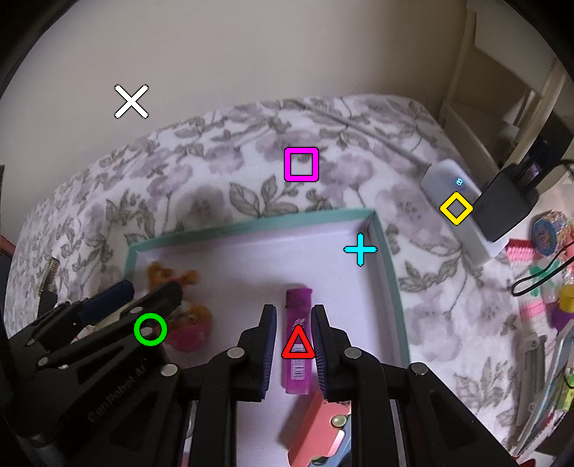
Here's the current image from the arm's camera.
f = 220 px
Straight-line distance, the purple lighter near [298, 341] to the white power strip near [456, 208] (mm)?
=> 193
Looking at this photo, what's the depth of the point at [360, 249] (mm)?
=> 185
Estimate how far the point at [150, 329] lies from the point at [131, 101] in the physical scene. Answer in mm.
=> 421
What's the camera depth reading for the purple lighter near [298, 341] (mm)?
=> 150
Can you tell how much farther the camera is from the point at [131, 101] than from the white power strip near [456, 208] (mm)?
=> 78
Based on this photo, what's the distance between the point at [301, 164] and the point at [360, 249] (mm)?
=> 117
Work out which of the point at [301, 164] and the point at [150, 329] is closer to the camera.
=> point at [150, 329]
